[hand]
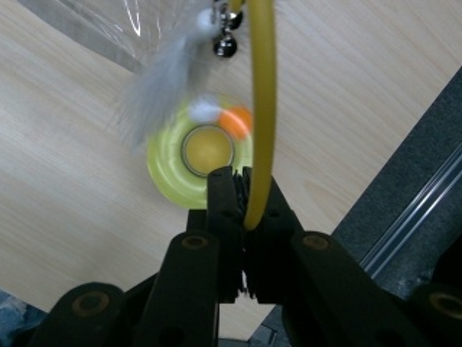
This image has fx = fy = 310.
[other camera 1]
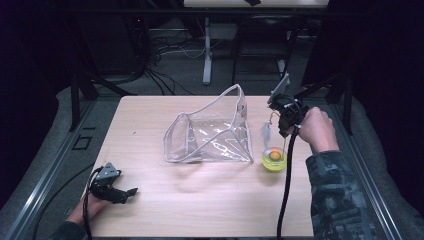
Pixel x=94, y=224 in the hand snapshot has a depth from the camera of 29 centimeters.
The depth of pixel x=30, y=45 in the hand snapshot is 25 centimeters.
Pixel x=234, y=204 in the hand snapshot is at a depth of 9 centimeters.
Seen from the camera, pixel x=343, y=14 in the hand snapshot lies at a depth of 29 centimeters.
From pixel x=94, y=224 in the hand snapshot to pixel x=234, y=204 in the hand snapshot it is 24 centimeters.
